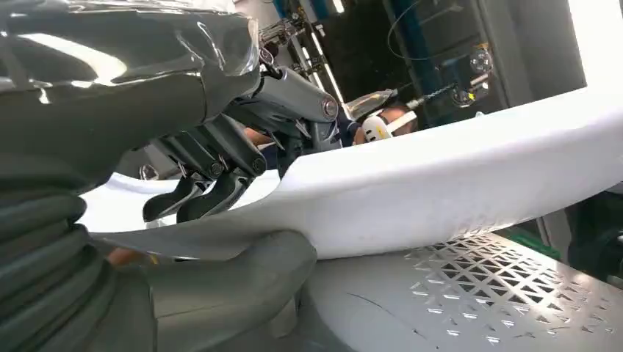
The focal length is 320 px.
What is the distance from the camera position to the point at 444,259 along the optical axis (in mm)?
132

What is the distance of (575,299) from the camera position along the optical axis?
0.324 feet

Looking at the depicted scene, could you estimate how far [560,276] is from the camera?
115 mm

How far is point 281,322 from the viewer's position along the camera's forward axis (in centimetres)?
12.7

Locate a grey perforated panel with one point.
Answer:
(478, 287)

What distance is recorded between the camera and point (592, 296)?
101 mm

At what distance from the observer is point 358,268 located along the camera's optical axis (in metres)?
0.136

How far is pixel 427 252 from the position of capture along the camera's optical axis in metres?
0.140

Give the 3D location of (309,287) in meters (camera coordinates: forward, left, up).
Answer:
(0.130, 0.003, -0.046)

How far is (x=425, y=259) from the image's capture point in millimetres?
134
